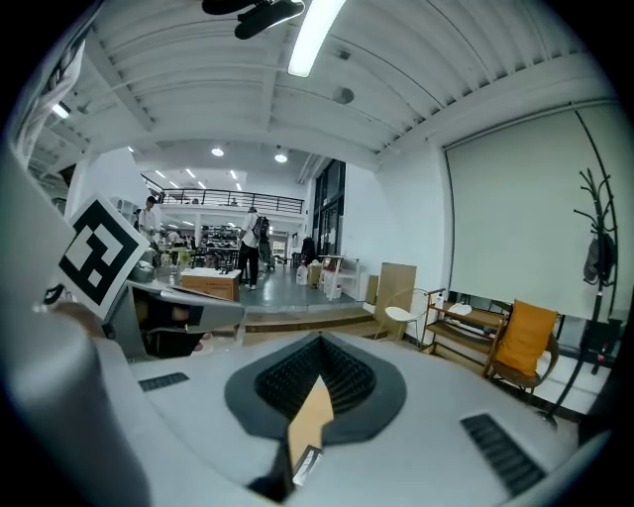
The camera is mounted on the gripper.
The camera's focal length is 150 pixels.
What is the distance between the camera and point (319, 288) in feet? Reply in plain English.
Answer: Point (319, 288) appears at a camera distance of 10.5 ft.
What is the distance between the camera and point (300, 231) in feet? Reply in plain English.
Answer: Point (300, 231) appears at a camera distance of 17.6 ft.
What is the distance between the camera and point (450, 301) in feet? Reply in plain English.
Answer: Point (450, 301) appears at a camera distance of 4.7 ft.
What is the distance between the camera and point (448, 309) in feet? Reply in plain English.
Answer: Point (448, 309) appears at a camera distance of 3.4 ft.
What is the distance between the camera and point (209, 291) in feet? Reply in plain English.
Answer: Point (209, 291) appears at a camera distance of 4.4 ft.
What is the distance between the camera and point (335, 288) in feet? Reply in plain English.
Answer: Point (335, 288) appears at a camera distance of 8.1 ft.
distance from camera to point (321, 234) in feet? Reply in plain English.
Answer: The distance from the camera to point (321, 234) is 17.1 ft.
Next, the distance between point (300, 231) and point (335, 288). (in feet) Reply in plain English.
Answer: Taking depth into account, point (300, 231) and point (335, 288) are 11.2 ft apart.
